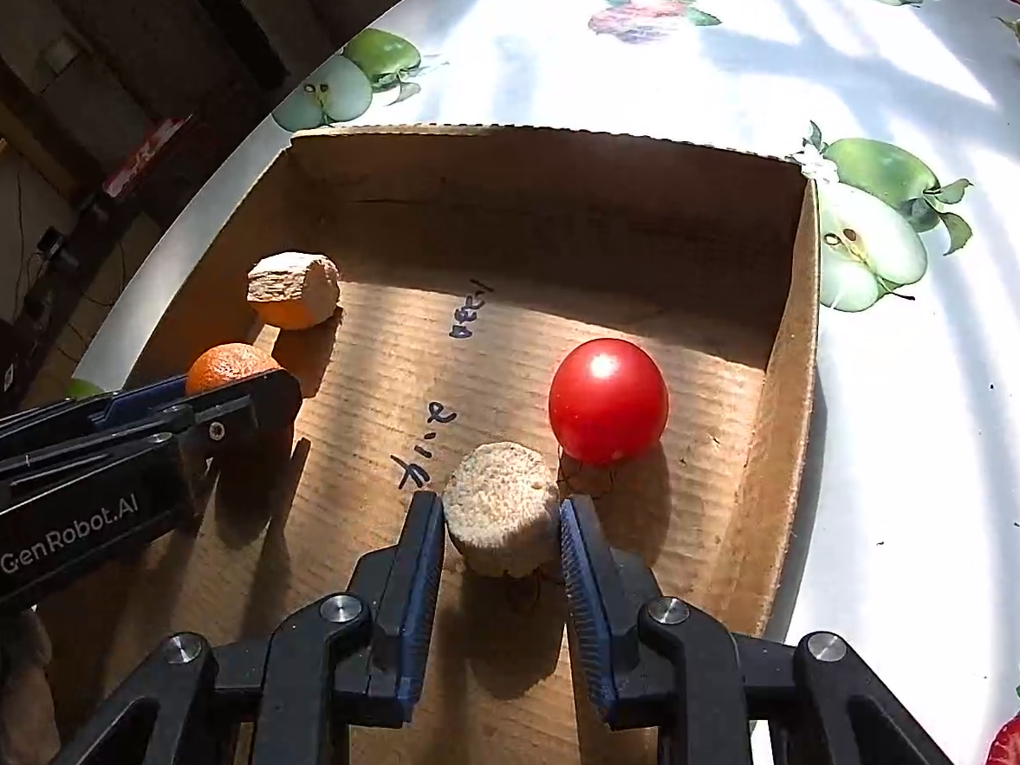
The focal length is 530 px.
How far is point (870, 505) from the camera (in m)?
0.111
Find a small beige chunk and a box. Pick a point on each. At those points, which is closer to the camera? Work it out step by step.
Small beige chunk: pixel (502, 492), depth ≈ 12.0 cm
Box: pixel (487, 249), depth ≈ 18.3 cm
Compare the depths: 12.0 < 18.3
Closer to the camera: small beige chunk
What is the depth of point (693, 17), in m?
0.227
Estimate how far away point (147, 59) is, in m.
1.235
